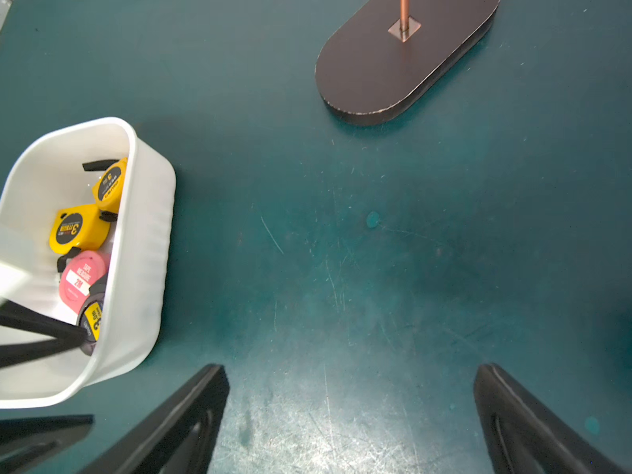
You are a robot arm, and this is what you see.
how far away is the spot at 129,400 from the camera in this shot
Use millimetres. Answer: 289
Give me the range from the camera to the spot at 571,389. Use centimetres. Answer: 18.0
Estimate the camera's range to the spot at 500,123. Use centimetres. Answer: 24.2
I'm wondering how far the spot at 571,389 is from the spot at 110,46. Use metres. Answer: 0.710
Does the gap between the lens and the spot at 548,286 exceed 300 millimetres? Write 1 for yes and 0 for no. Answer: 0
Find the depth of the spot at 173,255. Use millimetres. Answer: 318
